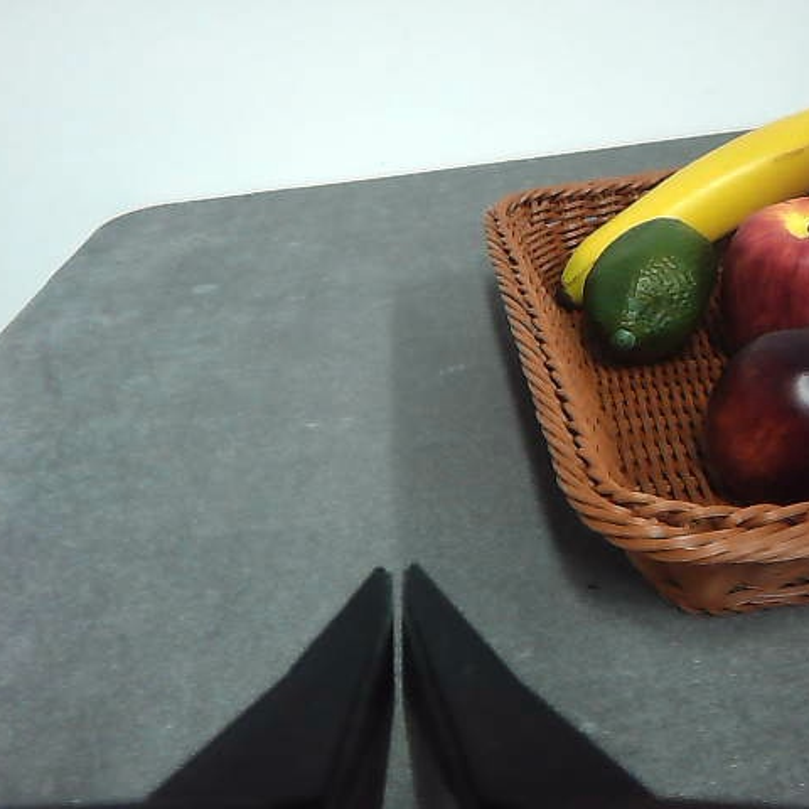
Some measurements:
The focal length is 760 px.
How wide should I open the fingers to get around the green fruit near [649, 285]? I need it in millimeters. 53 mm
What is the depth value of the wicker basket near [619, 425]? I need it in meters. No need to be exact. 0.33 m
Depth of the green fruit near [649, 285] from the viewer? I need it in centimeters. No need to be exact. 34 cm
